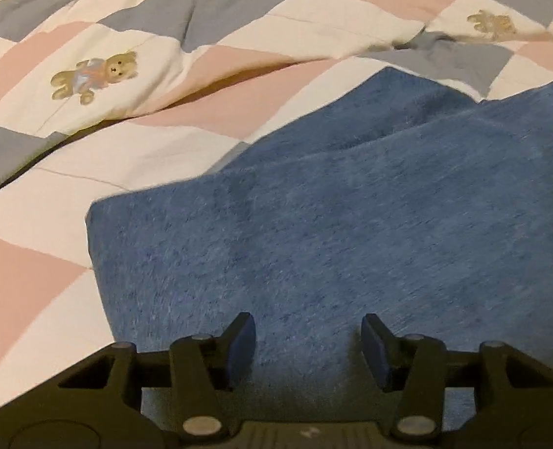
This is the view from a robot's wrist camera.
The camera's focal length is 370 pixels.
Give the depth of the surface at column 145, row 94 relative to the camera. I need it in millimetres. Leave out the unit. 271
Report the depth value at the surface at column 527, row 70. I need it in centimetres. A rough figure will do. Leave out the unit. 33
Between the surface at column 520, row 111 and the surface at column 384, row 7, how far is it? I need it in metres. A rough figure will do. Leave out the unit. 0.22
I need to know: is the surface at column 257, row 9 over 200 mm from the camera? yes
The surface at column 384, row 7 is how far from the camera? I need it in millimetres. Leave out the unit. 346
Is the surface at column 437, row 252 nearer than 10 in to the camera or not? yes
